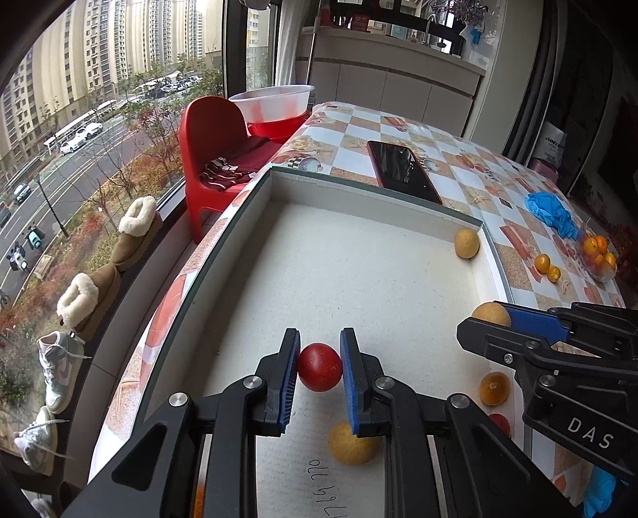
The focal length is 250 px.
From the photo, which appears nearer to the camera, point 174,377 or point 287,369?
point 287,369

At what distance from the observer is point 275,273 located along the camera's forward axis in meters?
0.174

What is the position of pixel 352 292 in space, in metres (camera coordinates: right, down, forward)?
(0.021, 0.014, 0.172)

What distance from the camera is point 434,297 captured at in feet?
0.579

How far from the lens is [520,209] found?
12.22 inches

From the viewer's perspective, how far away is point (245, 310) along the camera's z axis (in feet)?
0.501

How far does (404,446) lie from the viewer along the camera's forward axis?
0.159ft

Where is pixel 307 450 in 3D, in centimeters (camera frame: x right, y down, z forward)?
(-0.8, 9.3, 10.4)

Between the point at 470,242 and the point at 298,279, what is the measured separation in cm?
15.7

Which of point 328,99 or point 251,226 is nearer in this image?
point 251,226

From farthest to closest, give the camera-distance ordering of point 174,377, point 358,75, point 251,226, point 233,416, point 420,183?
point 358,75 > point 420,183 > point 251,226 > point 174,377 > point 233,416

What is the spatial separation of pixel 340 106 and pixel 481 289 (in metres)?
0.526

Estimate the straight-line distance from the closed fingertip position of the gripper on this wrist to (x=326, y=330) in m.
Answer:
0.021

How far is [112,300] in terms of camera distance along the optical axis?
513 millimetres

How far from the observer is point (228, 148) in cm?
79.6

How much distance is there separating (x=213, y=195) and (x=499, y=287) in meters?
0.756

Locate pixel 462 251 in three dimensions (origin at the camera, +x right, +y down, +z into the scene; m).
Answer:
(0.128, -0.019, 0.198)

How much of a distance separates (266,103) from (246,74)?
0.378 m

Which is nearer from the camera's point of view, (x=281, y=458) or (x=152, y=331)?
(x=281, y=458)

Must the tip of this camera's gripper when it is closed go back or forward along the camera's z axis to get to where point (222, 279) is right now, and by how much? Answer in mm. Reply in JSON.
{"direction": "forward", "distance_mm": 26}

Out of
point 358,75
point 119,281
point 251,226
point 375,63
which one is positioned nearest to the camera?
point 251,226

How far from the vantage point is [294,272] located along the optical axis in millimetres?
177

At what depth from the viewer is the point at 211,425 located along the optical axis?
0.199 ft

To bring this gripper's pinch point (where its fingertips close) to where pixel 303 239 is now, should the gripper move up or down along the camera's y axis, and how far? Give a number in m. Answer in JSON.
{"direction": "up", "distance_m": 0.061}

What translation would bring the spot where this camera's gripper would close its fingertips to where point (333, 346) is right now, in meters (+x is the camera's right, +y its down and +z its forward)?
(0.008, 0.010, 0.014)

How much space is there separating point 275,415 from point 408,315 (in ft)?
0.413

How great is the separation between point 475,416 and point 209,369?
0.133m
